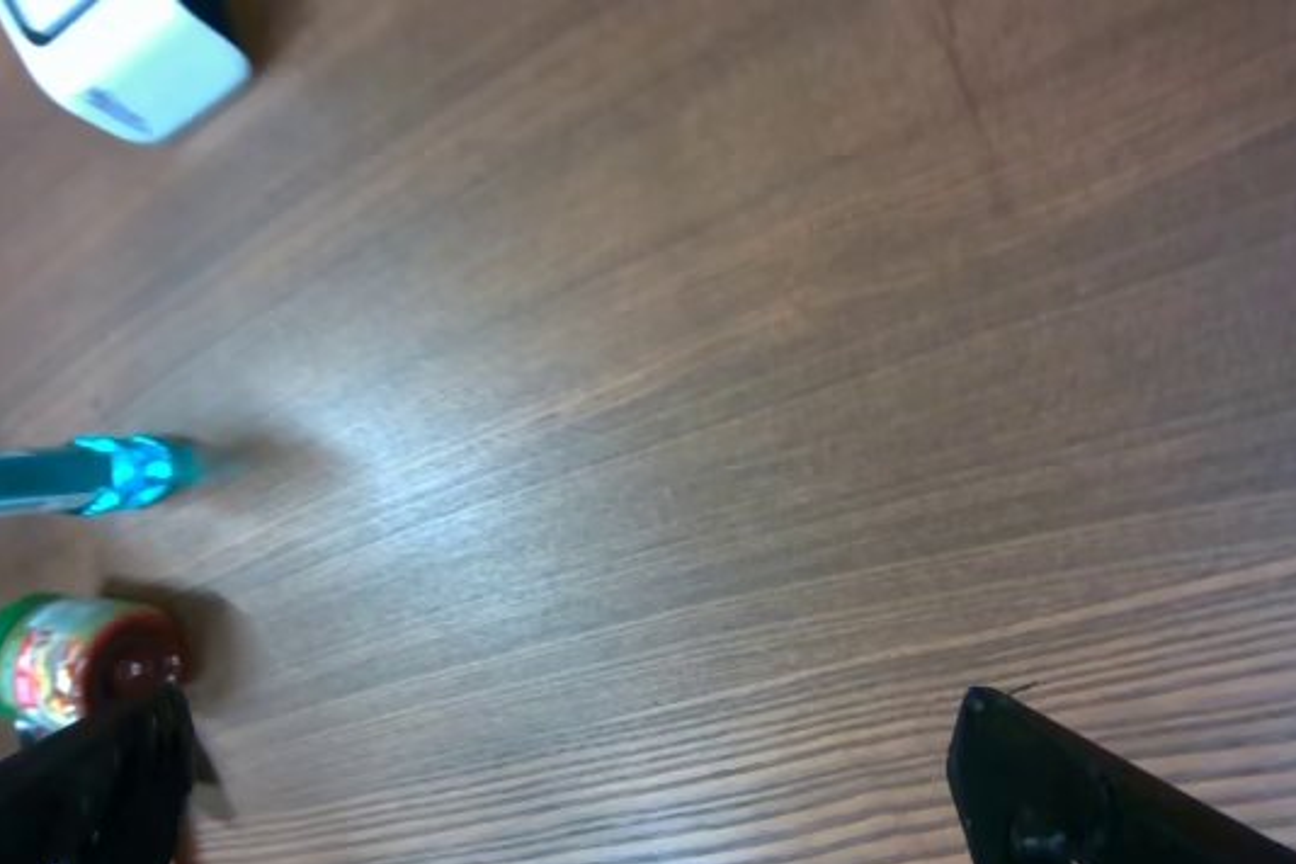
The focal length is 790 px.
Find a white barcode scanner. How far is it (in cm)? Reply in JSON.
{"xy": [139, 61], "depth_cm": 36.3}
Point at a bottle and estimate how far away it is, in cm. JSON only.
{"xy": [71, 654], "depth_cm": 36.4}
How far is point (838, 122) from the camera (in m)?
0.280
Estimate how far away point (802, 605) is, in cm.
28.9
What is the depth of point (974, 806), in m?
0.090
